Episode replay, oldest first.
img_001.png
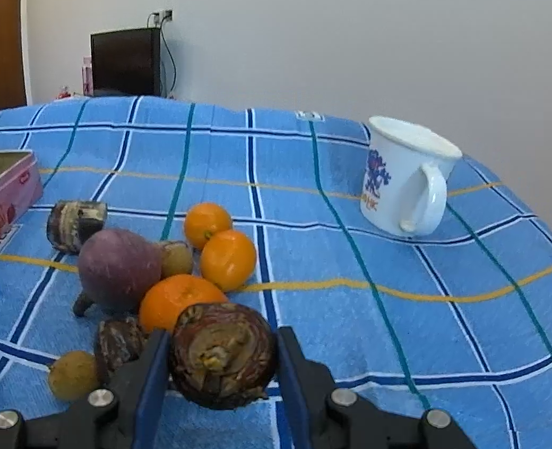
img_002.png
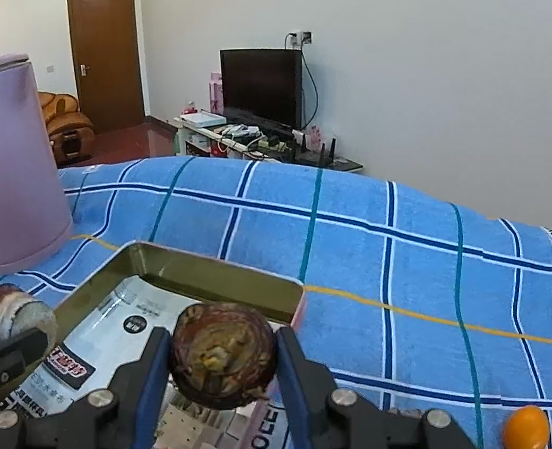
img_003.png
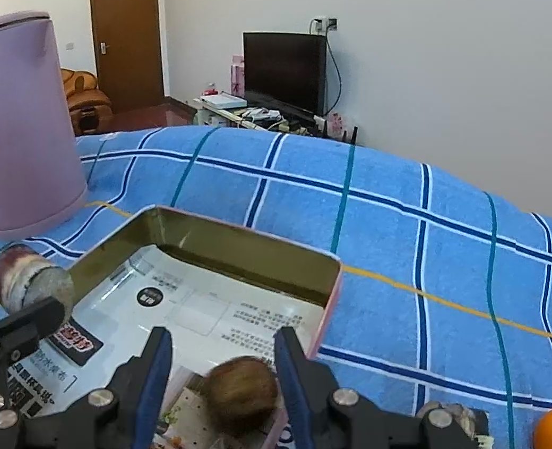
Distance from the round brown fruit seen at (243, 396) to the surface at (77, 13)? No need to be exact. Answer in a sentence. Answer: The real-world distance between the surface at (77, 13) and the round brown fruit seen at (243, 396) is approximately 4.50 meters.
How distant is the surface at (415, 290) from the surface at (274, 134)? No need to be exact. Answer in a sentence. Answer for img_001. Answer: The distance of the surface at (274, 134) from the surface at (415, 290) is about 0.24 meters.
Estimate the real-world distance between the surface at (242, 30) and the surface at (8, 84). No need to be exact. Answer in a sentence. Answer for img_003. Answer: The 3D distance between the surface at (242, 30) and the surface at (8, 84) comes to 2.46 meters.
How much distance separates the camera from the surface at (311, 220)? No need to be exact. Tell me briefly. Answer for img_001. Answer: The surface at (311, 220) sits 0.30 meters from the camera.
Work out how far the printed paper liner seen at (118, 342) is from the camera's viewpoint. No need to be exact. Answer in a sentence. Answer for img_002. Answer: Judging by eye, the printed paper liner seen at (118, 342) is 0.21 meters from the camera.
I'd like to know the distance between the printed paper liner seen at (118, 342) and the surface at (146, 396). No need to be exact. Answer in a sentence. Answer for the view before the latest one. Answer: distance from the printed paper liner seen at (118, 342) to the surface at (146, 396) is roughly 0.17 meters
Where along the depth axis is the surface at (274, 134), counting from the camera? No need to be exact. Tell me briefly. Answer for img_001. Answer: The surface at (274, 134) sits 0.38 meters from the camera.
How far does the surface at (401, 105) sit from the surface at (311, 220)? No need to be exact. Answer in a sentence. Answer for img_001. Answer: The Euclidean distance from the surface at (311, 220) to the surface at (401, 105) measures 1.04 meters.
